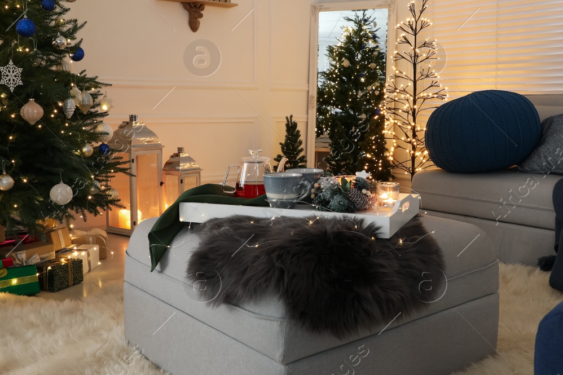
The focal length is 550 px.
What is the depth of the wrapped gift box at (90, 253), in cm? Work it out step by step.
Edges: (73, 249), (99, 249)
True span ≈ 12.5 cm
Span in the image = 99 − 73 = 26 px
Distance from the camera = focal length × true span / span in the image = 550 × 12.5 / 26 = 264.4 cm
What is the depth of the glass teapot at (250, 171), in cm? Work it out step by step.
Edges: (250, 149), (250, 198)
True span ≈ 14.9 cm
Span in the image = 198 − 149 = 49 px
Distance from the camera = focal length × true span / span in the image = 550 × 14.9 / 49 = 167.2 cm
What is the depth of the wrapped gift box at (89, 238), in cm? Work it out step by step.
Edges: (71, 238), (108, 238)
True span ≈ 19.7 cm
Span in the image = 108 − 71 = 37 px
Distance from the camera = focal length × true span / span in the image = 550 × 19.7 / 37 = 292.8 cm
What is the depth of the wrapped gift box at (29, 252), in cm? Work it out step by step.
Edges: (0, 254), (54, 245)
True span ≈ 24.7 cm
Span in the image = √((54 − 0)² + (254 − 245)²) = 55 px
Distance from the camera = focal length × true span / span in the image = 550 × 24.7 / 55 = 247.0 cm
